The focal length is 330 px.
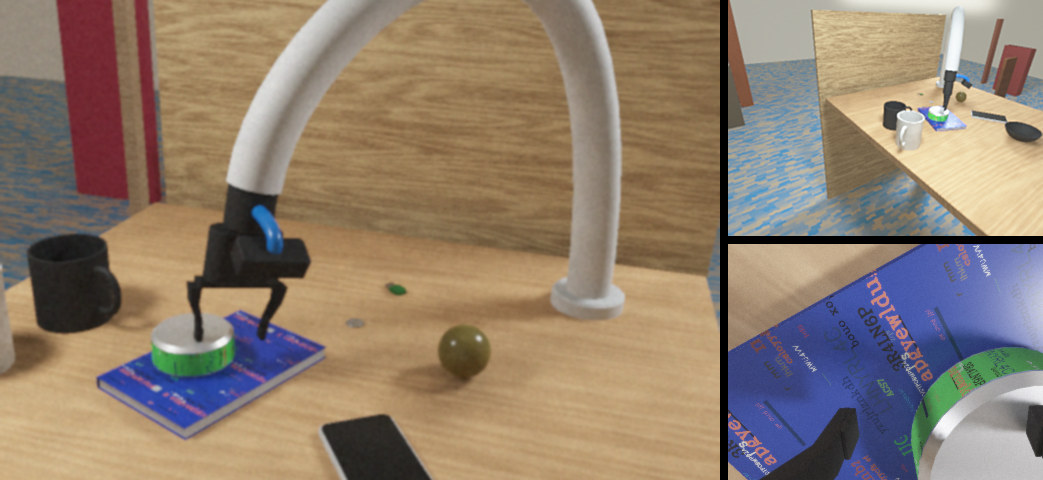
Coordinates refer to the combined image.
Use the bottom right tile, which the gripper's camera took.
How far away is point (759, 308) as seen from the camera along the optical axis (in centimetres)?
14.7

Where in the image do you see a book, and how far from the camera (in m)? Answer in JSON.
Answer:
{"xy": [917, 335], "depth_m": 0.139}

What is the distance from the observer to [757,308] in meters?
0.15

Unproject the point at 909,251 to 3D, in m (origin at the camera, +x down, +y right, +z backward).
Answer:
(-0.045, 0.010, -0.139)

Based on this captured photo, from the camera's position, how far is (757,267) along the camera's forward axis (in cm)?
14.2

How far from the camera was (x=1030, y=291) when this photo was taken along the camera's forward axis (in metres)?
0.13

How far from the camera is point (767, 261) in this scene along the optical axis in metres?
0.14

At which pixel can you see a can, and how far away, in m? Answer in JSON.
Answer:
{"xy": [992, 446], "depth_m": 0.118}

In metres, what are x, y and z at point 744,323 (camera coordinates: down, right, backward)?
(-0.015, -0.056, -0.149)

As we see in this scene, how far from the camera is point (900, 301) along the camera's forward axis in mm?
134

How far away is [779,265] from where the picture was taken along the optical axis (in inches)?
5.57

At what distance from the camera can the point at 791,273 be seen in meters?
0.14
